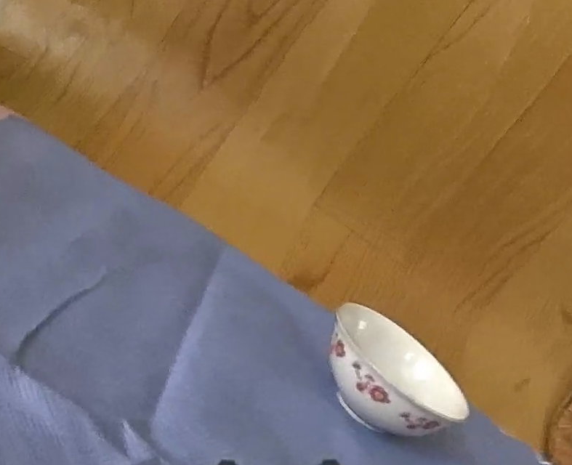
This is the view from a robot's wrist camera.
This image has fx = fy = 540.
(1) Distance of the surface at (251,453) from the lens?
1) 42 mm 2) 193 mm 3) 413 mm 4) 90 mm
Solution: 2) 193 mm
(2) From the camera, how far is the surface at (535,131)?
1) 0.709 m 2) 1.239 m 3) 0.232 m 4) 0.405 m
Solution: 4) 0.405 m
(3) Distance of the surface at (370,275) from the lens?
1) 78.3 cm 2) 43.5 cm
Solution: 2) 43.5 cm
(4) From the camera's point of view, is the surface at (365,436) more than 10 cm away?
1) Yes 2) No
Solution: 1) Yes
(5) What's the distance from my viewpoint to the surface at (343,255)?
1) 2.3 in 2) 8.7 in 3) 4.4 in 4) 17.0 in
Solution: 4) 17.0 in
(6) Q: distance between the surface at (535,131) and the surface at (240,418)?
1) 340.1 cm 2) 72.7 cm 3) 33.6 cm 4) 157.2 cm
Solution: 3) 33.6 cm
